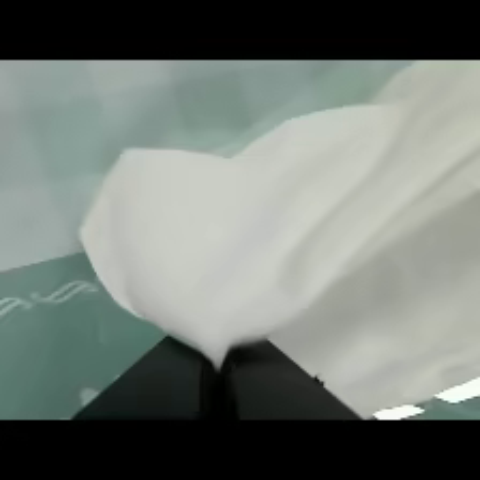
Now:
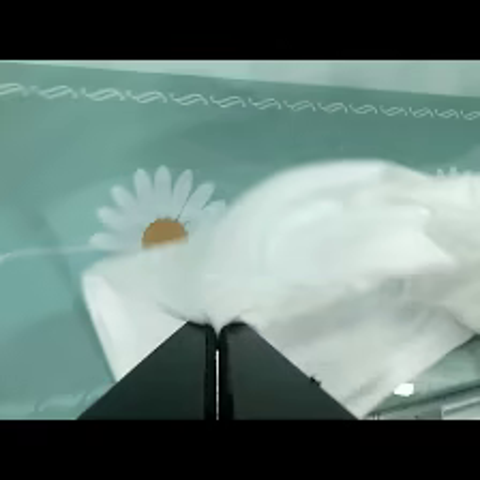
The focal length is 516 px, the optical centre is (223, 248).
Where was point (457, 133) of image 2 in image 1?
out of view
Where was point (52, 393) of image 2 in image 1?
out of view
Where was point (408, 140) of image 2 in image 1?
out of view
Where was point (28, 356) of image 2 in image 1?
out of view
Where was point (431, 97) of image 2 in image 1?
out of view
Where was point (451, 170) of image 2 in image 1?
out of view
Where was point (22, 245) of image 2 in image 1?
out of view
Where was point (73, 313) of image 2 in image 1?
out of view
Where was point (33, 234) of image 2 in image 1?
out of view
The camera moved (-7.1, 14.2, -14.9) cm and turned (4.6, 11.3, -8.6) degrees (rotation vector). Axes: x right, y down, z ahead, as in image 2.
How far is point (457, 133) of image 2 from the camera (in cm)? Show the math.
In image 1: out of view, so can't triangulate
Depth ≈ 53.3 cm
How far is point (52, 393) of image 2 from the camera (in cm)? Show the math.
In image 1: out of view, so can't triangulate
Depth ≈ 39.2 cm
